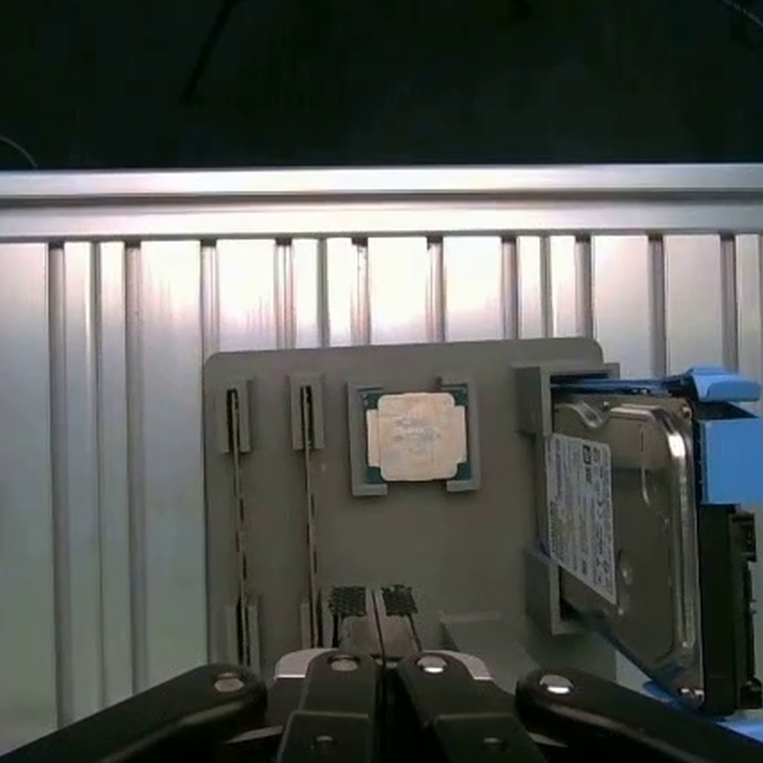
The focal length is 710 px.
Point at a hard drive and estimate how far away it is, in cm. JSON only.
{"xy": [653, 561], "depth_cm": 23.8}
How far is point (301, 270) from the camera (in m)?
0.374
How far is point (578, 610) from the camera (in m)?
0.316
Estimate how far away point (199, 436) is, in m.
0.369
